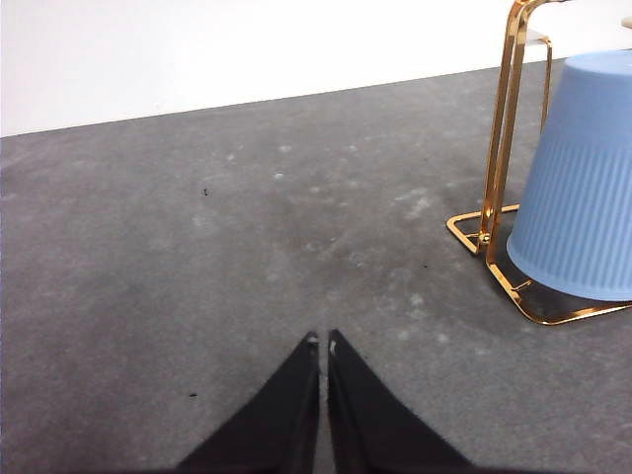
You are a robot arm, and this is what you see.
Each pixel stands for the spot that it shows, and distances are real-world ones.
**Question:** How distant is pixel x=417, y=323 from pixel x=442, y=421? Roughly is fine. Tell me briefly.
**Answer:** Somewhere around 69mm.

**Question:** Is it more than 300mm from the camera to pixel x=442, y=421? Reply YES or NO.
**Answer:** NO

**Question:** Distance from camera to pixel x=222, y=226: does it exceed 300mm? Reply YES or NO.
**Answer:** YES

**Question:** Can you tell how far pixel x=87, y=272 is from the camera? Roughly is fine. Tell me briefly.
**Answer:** Somewhere near 354mm.

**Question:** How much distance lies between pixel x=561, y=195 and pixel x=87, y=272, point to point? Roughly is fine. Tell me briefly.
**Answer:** About 334mm, straight-line.

